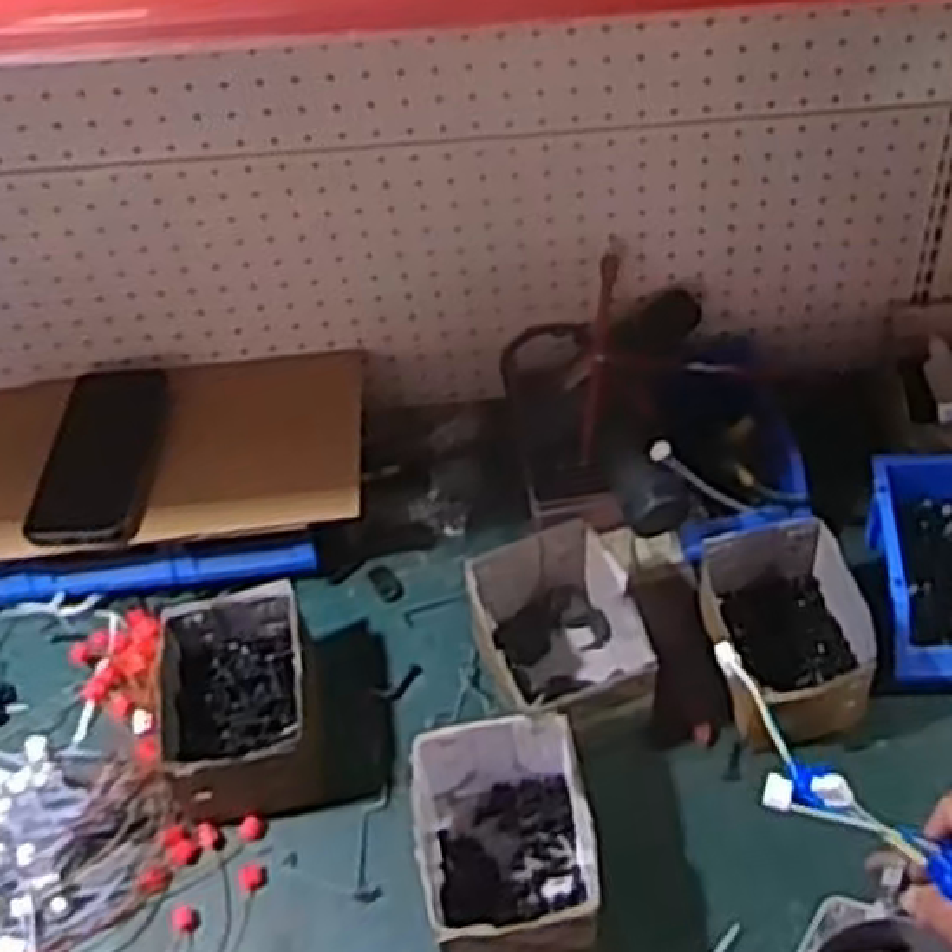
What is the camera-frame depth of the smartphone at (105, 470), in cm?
106.1
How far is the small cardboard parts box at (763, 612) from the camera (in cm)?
100.5
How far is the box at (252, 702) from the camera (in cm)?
95.5
